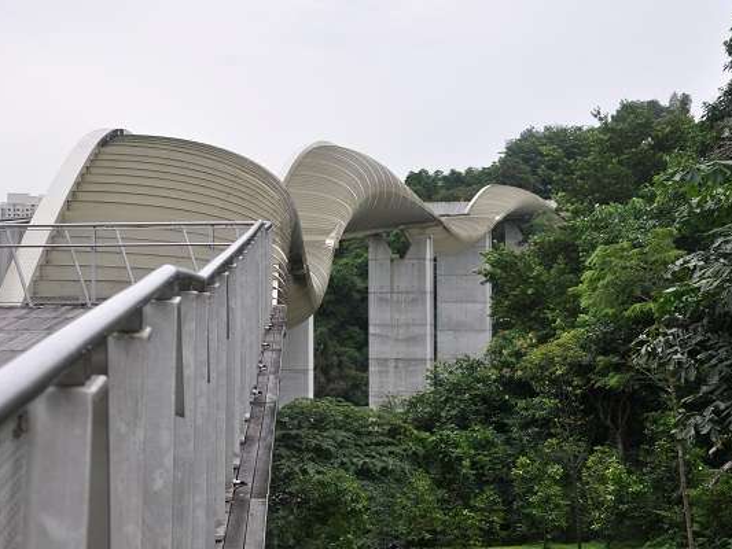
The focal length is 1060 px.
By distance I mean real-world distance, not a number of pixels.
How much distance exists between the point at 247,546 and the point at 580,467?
54.1 ft

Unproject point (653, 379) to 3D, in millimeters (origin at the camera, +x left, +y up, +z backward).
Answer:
(-4257, -1558, -15784)

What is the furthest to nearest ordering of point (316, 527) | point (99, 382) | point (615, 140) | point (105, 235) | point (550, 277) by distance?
point (615, 140) > point (550, 277) > point (316, 527) > point (105, 235) > point (99, 382)

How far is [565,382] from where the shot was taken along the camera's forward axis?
2163 centimetres

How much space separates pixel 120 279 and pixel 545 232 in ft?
59.3

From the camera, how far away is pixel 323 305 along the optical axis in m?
51.2

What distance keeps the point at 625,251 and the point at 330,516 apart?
19.1 feet

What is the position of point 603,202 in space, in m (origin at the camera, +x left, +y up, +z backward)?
(-6.40, 1.94, -28.69)

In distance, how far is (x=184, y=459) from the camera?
2.84m

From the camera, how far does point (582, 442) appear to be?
69.4 ft

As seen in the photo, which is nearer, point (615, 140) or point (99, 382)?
point (99, 382)

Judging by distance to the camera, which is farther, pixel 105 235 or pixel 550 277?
pixel 550 277

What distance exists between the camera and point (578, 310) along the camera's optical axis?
2317cm

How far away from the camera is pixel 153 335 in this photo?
7.07 feet

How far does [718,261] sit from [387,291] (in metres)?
32.7

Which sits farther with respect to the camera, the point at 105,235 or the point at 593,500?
the point at 593,500

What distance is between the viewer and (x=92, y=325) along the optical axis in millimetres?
1453

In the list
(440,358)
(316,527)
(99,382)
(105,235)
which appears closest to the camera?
(99,382)

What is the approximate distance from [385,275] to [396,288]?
0.66 metres

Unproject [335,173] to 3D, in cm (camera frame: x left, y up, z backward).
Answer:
(70, 234, -2466)

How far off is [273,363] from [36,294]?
4.26m

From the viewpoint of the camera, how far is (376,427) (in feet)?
67.1

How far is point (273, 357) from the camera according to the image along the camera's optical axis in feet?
28.6
